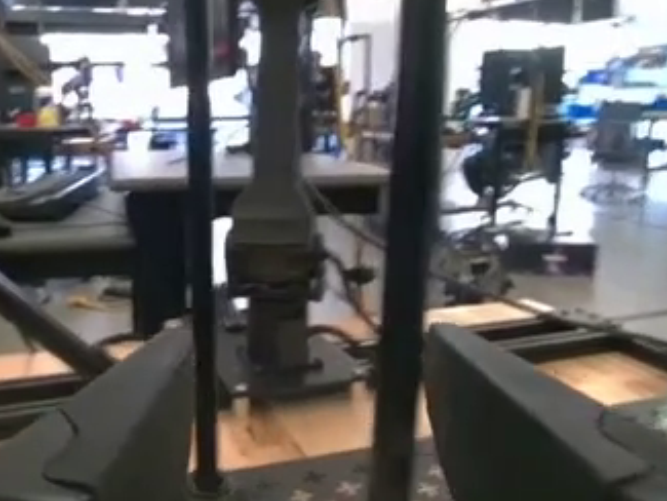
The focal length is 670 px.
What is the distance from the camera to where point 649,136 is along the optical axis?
5111 mm

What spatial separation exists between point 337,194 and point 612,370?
47.1 centimetres

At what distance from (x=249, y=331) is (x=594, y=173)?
5.14 m

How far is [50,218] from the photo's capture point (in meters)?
1.01

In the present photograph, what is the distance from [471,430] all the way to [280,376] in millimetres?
508

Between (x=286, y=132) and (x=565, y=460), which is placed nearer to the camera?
(x=565, y=460)

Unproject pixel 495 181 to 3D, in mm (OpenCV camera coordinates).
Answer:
(1098, -475, 4727)

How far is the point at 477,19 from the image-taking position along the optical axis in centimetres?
515.3

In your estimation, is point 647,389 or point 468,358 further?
point 647,389

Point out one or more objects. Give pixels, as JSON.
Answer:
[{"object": "thin black stem", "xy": [200, 173]}]

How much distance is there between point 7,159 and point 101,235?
8.701 ft

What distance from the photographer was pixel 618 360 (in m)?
0.70

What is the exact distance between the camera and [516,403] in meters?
0.08

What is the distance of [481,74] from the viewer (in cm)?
474.0

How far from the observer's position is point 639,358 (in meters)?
0.70

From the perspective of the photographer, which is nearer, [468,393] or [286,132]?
[468,393]

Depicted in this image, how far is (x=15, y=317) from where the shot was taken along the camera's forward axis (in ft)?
1.54

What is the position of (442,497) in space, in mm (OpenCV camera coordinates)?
(69, 161, 445)
